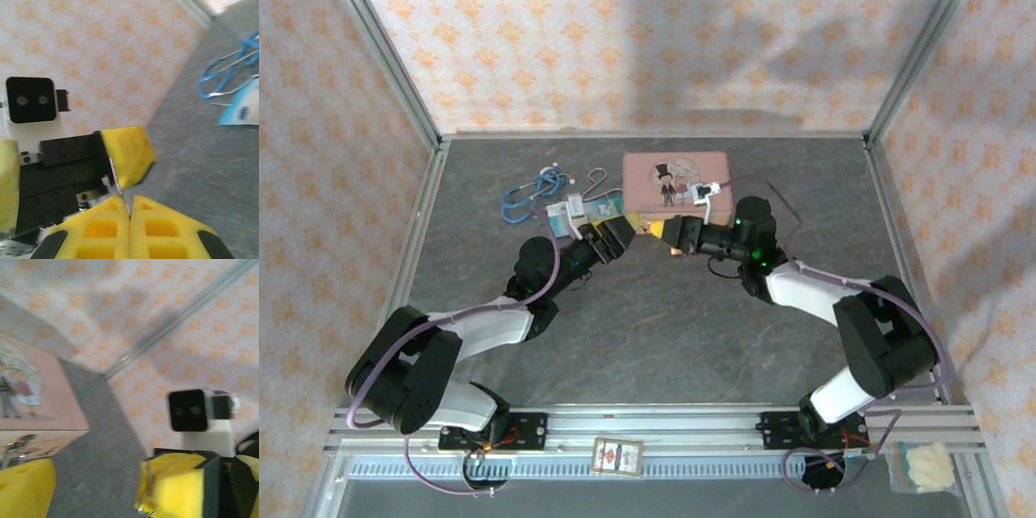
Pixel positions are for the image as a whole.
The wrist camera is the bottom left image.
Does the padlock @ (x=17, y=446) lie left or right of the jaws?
Going by the photo, left.
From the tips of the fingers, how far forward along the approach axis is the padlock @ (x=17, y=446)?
Close to 133 millimetres.
